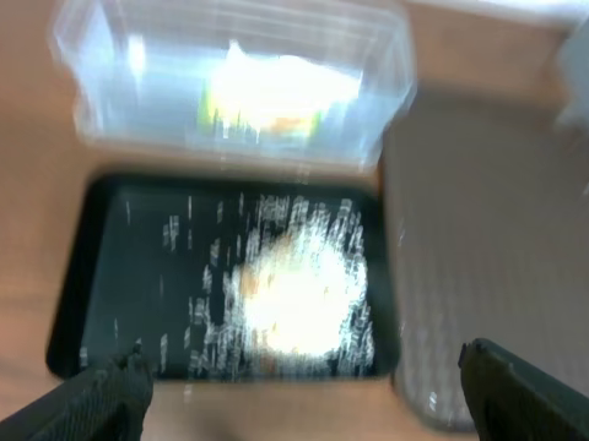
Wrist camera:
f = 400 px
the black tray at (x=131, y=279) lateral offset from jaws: Left by 15.1 cm
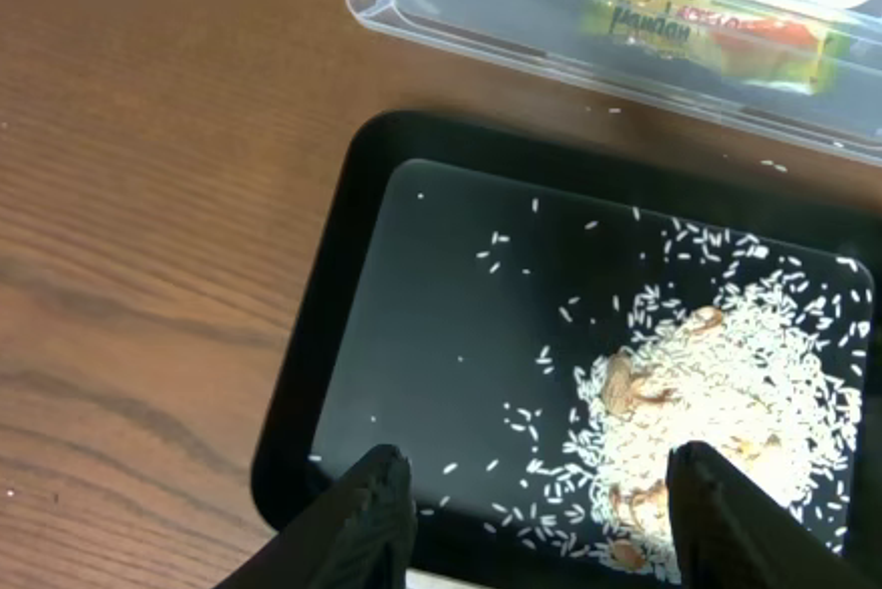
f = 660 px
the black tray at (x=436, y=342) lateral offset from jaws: Left by 4.5 cm
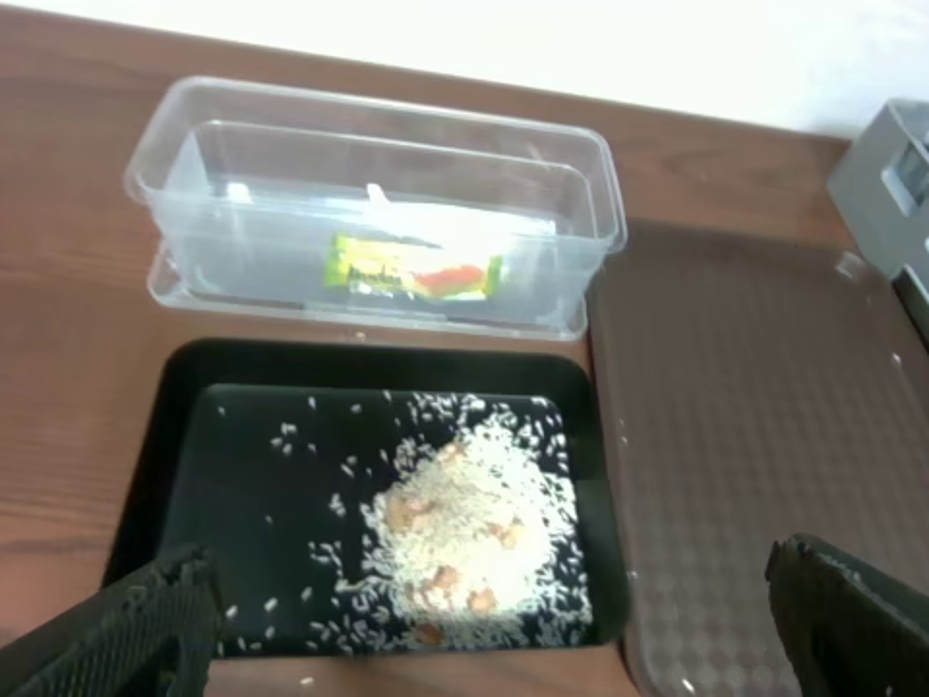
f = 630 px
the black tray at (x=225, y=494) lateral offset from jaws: Left by 15.9 cm
